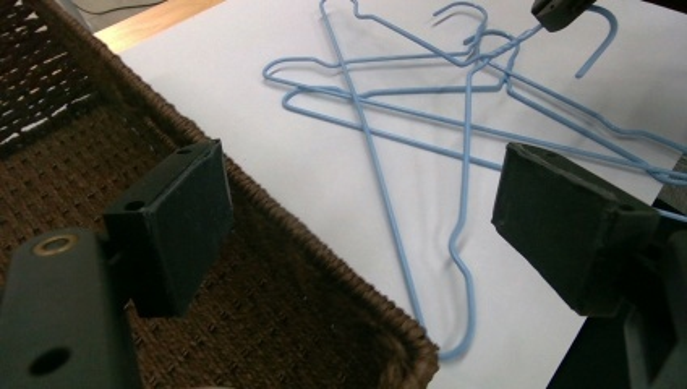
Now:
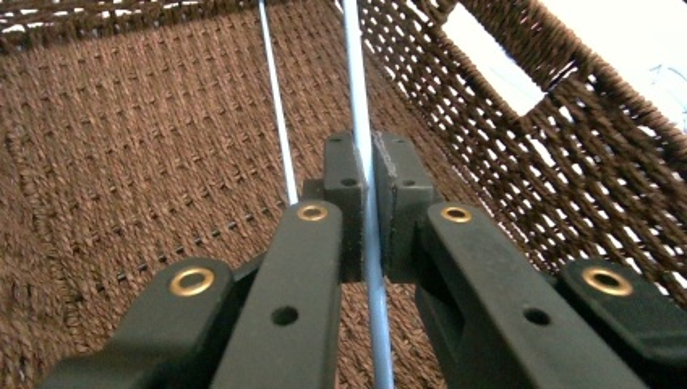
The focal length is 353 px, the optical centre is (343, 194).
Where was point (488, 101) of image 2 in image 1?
hidden
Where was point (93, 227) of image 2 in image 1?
out of view
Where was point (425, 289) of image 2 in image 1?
on the gripper
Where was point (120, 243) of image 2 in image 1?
out of view
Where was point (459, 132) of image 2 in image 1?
hidden
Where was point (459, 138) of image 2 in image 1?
hidden
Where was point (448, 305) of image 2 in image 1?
on the gripper
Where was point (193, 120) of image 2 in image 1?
out of view
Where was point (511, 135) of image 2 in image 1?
hidden
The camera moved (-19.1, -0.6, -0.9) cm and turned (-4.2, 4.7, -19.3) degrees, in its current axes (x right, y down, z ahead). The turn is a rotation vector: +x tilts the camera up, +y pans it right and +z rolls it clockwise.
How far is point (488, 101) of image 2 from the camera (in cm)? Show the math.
Same point in image 1: hidden, so can't triangulate
Depth: about 22.7 cm
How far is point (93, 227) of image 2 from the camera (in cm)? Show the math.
Same point in image 1: out of view, so can't triangulate
Depth: about 18.8 cm
